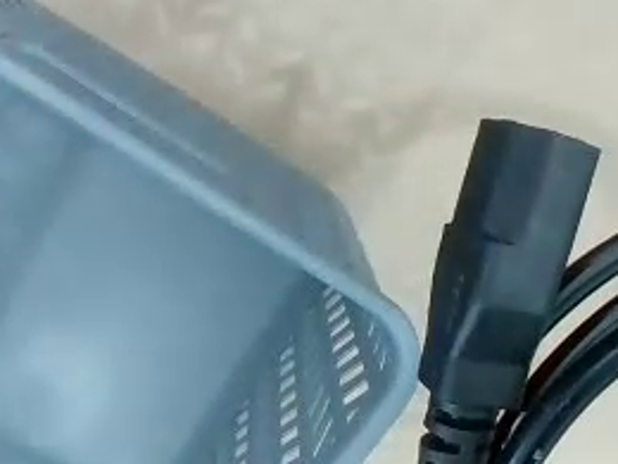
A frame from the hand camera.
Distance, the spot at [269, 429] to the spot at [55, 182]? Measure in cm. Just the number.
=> 13.1
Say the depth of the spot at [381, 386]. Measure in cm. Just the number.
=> 23.8
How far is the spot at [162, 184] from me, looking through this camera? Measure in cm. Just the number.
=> 33.9
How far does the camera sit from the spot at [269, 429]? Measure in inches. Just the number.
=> 12.3
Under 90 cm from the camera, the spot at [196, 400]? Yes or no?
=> yes
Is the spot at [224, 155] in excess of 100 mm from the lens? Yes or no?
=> yes
